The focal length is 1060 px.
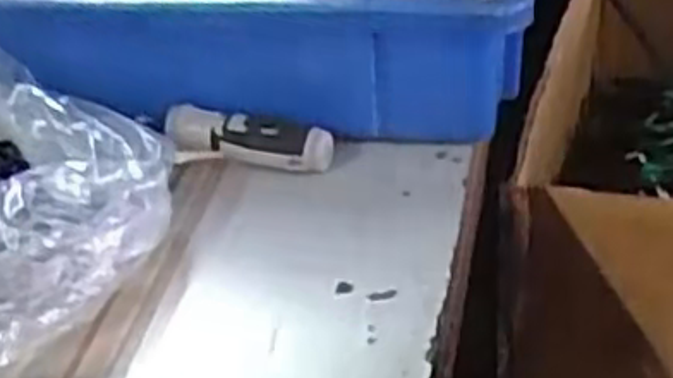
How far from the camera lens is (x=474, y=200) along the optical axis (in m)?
0.48

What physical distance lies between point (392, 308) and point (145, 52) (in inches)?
7.65

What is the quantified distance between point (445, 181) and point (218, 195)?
106 mm

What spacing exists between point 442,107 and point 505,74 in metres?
0.03

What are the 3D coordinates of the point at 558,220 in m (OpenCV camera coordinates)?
(0.121, 0.017, 0.569)

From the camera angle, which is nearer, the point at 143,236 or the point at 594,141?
the point at 143,236

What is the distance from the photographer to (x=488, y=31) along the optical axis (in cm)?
47.3

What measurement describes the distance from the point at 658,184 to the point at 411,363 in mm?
442

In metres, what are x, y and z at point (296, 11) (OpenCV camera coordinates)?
(-0.018, -0.080, 0.489)

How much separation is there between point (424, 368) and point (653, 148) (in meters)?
0.50

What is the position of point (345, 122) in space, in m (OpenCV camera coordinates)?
(0.005, -0.032, 0.522)

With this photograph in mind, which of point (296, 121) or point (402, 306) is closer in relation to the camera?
point (402, 306)

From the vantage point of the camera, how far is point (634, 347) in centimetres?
57.0

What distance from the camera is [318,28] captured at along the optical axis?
0.49 m

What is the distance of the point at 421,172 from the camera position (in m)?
0.50

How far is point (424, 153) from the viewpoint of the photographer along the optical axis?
51.0 centimetres

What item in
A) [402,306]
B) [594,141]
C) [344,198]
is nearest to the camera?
[402,306]

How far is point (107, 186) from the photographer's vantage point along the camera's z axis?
1.438 ft

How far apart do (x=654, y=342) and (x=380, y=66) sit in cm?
22.0

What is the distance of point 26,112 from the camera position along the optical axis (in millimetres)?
488

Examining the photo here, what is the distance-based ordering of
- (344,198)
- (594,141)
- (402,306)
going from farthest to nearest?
(594,141) > (344,198) > (402,306)

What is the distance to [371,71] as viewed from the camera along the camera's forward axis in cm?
49.9
